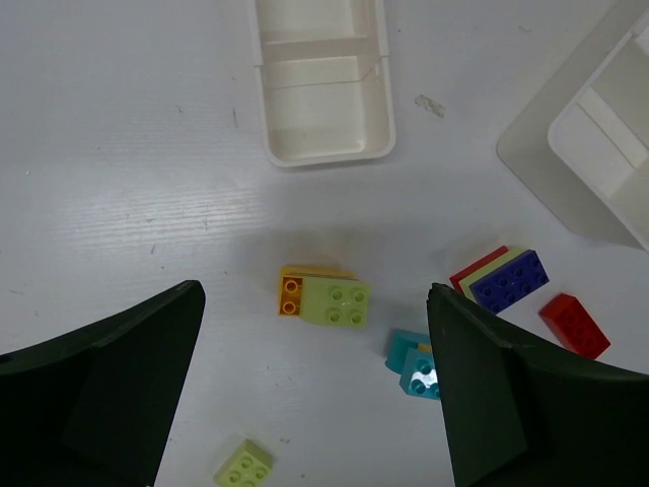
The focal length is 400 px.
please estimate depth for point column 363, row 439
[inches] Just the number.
15.1
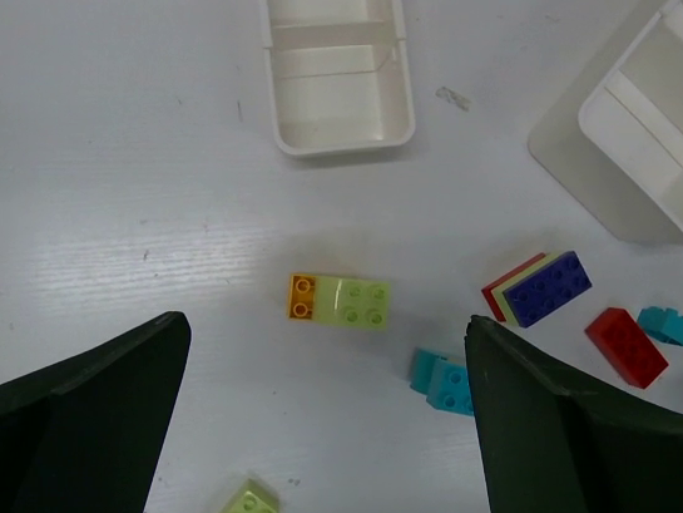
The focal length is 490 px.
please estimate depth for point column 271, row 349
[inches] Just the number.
15.2
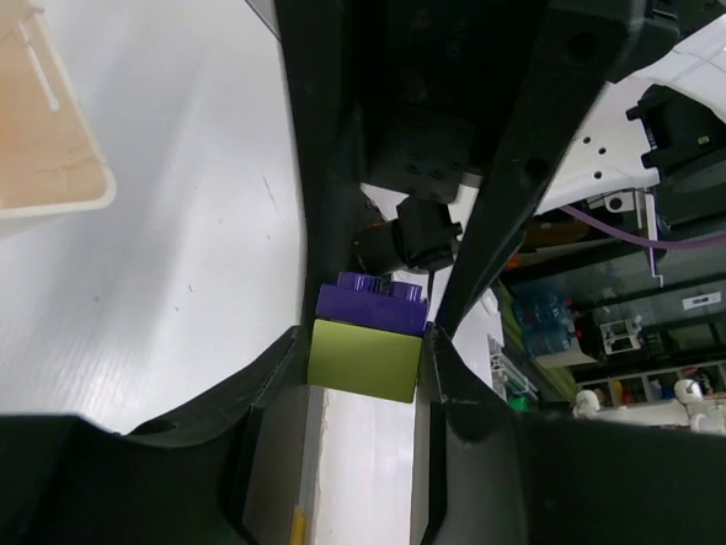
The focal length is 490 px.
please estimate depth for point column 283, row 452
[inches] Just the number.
4.5
